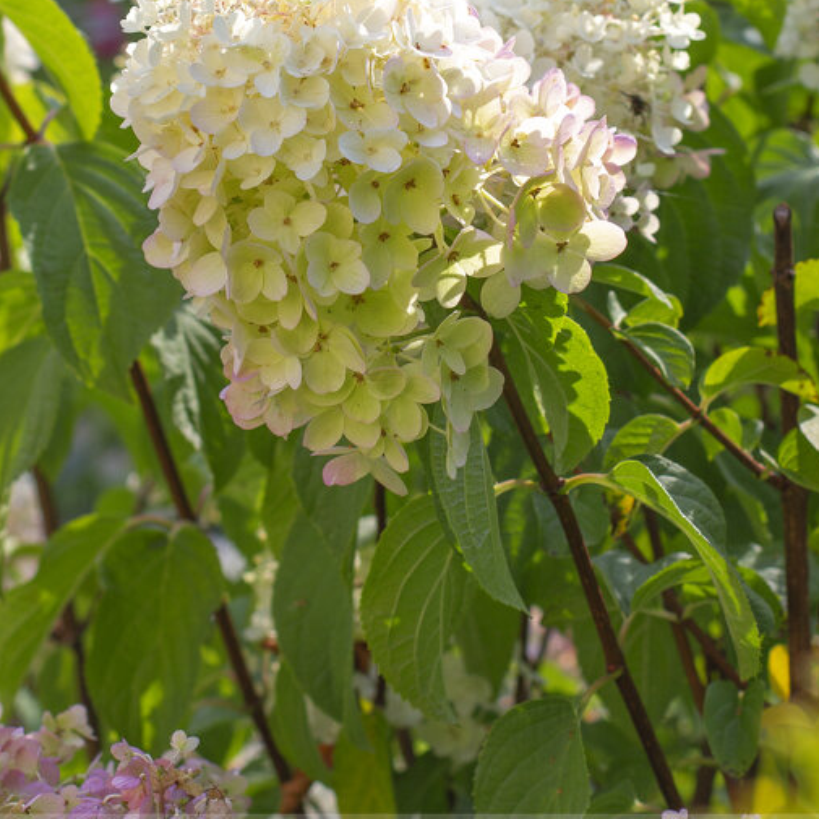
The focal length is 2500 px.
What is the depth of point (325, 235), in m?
0.775
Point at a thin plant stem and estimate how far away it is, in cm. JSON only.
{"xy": [790, 490], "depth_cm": 92.5}
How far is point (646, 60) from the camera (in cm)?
91.1
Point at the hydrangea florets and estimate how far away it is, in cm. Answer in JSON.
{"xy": [351, 184], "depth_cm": 78.6}
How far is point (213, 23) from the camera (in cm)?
79.0
